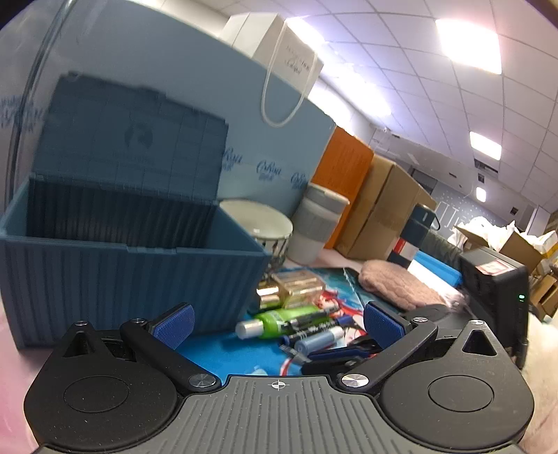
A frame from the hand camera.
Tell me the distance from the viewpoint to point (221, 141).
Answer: Looks like 279 mm.
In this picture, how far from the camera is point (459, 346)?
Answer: Point (459, 346) sits about 67 mm away.
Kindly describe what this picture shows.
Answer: The picture shows an indoor workspace viewed past a dark gripper, with a cluttered surface holding an open blue container, assorted small cylindrical items, tubs and boxes beneath a tiled ceiling with bright lights.
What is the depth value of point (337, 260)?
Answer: Somewhere near 619 mm.
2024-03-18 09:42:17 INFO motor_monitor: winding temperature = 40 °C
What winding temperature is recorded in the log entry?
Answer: The recorded winding temperature is 40 °C.
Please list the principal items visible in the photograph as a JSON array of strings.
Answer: ["open blue container", "black gripper fingers", "marker-like cylindrical items", "white tub", "cardboard box", "black mechanical device", "ceiling lights"]
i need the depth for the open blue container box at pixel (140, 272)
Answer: Depth: 152 mm.
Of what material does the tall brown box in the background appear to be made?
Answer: The tall brown box appears to be made of cardboard.
